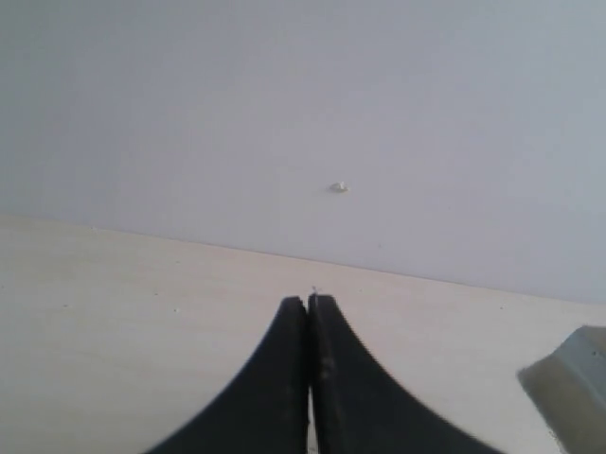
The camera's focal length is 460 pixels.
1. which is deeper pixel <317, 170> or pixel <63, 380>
pixel <317, 170>
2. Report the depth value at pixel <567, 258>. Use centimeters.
72.3 centimetres
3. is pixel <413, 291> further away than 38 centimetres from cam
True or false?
true
